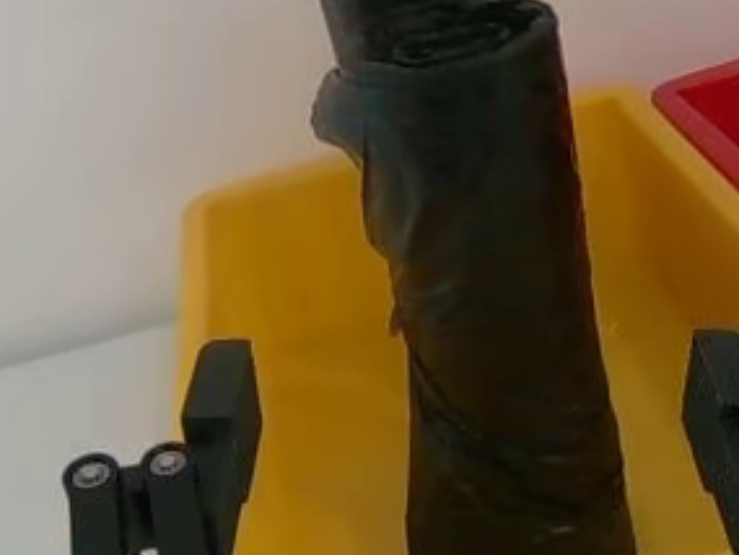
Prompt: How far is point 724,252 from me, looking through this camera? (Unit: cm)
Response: 31.1 cm.

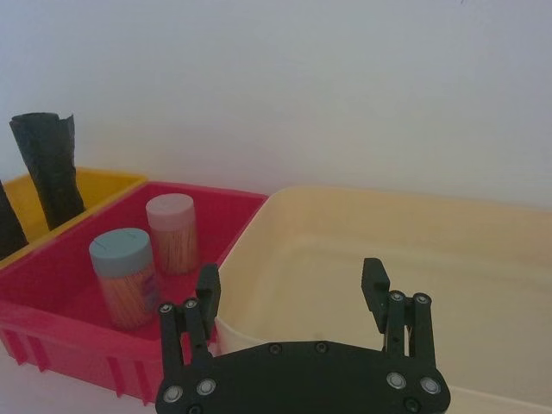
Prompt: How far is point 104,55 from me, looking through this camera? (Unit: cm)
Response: 43.3 cm.

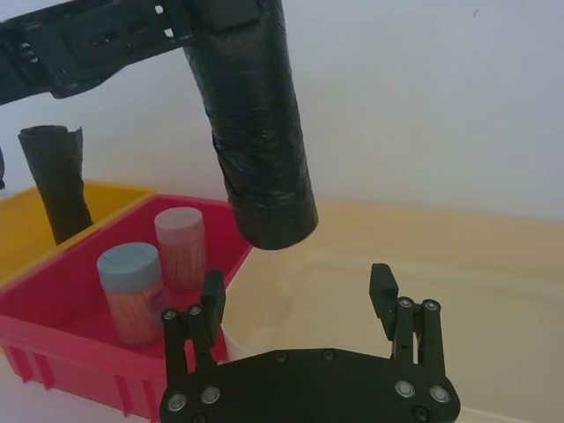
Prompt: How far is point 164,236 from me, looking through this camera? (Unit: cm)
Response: 35.0 cm.

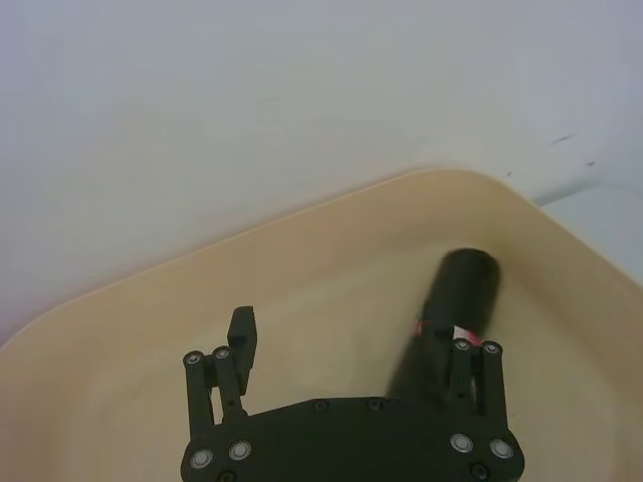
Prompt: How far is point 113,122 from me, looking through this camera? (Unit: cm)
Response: 20.9 cm.

